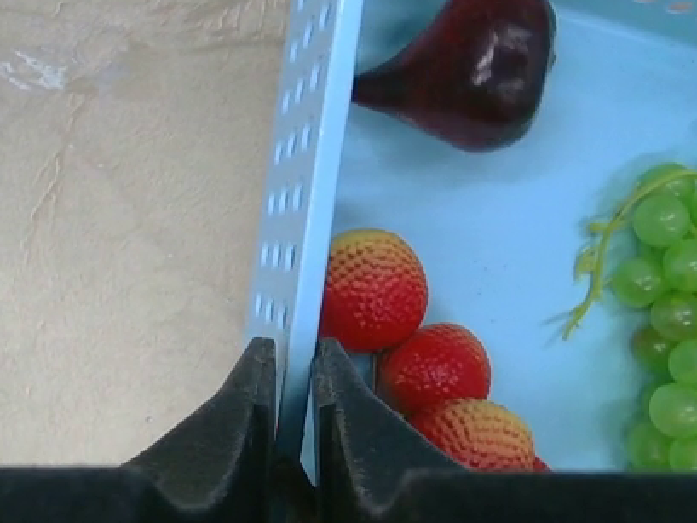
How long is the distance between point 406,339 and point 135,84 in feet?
0.435

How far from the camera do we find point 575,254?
0.263 metres

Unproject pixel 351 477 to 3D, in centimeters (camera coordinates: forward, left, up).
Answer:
(7.3, 0.0, -2.4)

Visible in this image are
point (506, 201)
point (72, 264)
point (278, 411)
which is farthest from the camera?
point (506, 201)

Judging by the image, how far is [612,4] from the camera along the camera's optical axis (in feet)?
0.826

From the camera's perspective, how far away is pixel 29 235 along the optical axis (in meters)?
0.232

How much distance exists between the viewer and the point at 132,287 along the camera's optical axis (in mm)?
239

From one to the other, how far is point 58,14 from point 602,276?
0.736 feet

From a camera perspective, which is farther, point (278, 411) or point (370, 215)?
point (370, 215)

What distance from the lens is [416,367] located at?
21.3 cm

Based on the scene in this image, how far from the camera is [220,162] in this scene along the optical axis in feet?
0.804

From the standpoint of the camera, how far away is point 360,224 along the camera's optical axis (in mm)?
235

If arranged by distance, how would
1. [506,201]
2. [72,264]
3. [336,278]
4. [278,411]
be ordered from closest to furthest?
[278,411] < [336,278] < [72,264] < [506,201]

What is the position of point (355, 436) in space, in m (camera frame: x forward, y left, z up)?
(0.090, -0.001, -0.024)

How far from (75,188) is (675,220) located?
0.707ft

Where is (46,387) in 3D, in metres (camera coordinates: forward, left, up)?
(0.234, 0.109, -0.046)

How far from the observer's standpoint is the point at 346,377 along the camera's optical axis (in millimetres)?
117

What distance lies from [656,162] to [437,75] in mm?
112

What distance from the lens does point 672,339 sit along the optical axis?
0.254m

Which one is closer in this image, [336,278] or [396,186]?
[336,278]

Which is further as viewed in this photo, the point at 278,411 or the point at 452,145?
the point at 452,145

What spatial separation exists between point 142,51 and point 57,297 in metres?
0.094

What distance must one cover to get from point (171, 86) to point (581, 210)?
0.530 feet
